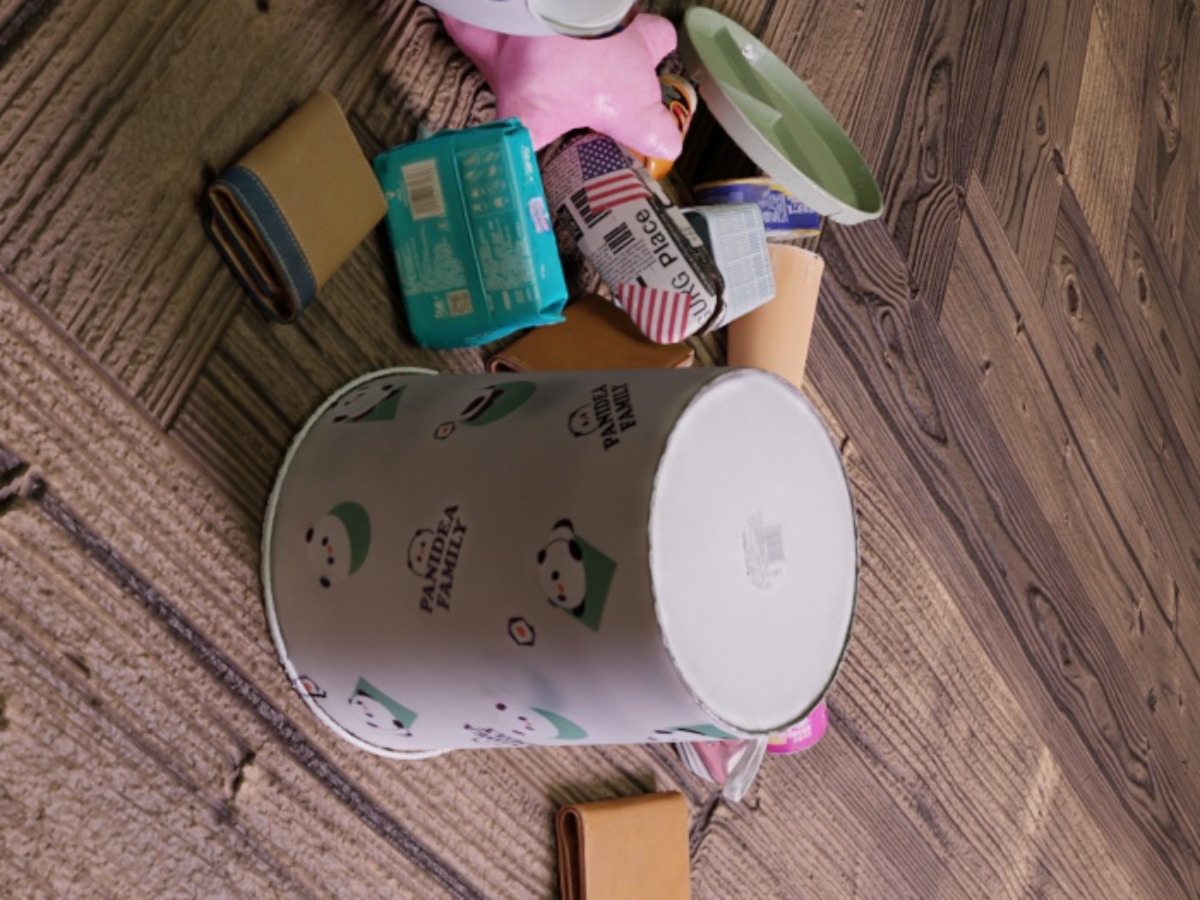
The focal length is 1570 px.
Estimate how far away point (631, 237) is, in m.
1.047
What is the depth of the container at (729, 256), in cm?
118.5
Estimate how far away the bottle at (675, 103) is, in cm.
118.8
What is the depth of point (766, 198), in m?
1.270
